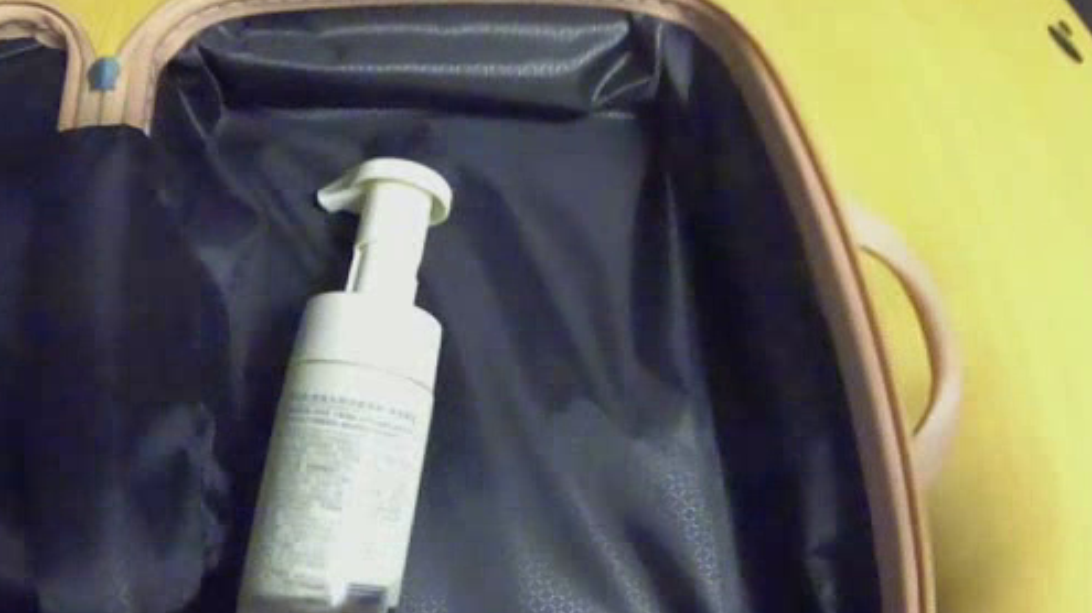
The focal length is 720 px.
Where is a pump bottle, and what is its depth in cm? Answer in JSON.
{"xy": [343, 446], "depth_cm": 19.2}
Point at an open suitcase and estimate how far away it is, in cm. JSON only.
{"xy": [912, 490], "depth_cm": 17.9}
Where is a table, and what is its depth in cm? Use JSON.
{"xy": [1022, 248], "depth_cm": 34.7}
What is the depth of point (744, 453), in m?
0.233
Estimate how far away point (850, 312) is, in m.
0.205
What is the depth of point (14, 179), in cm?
19.0
